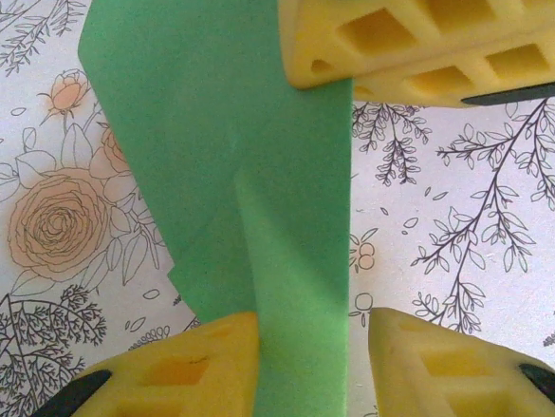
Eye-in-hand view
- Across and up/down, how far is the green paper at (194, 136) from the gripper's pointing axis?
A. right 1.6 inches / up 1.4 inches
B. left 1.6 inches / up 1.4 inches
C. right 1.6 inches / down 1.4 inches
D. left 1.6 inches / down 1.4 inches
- B
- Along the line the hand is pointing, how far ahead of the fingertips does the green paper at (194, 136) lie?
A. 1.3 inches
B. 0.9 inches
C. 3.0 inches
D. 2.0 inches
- D
